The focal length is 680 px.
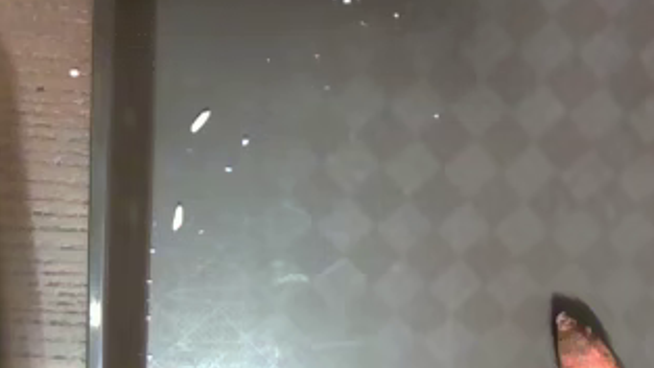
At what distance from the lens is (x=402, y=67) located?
0.634 ft

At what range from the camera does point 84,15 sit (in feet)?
0.574

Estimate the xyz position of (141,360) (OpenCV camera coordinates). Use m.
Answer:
(-0.055, 0.052, 0.195)

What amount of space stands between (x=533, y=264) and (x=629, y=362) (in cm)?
4.9

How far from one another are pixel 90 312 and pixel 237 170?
59 millimetres

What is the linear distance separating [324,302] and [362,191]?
0.035m

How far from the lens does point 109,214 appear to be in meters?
0.185

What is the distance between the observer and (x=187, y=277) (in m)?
0.193

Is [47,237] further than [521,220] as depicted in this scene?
No

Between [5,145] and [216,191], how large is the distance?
0.060m

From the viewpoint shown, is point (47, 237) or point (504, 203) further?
point (504, 203)

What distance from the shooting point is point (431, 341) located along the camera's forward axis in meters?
0.212

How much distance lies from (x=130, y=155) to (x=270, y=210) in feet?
0.139

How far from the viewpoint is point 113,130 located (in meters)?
0.181

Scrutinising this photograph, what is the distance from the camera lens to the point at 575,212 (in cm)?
21.3

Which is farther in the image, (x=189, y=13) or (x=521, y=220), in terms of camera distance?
(x=521, y=220)

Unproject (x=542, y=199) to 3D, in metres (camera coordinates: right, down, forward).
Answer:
(0.063, 0.005, 0.210)

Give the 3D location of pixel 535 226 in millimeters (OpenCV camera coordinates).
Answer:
(62, 13, 211)

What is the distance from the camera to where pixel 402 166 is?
19.9cm

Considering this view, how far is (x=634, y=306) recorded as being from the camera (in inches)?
8.79

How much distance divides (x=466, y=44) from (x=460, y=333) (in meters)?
0.087
